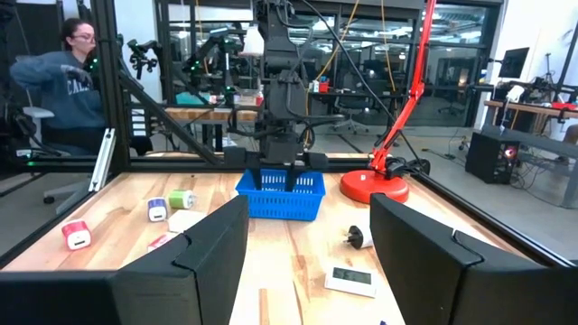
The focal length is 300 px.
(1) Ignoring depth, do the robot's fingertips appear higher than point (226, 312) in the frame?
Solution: Yes
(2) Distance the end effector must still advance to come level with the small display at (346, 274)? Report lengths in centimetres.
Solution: Around 20.1 cm
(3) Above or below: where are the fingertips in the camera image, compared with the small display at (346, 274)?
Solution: Above
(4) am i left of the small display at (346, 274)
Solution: Yes
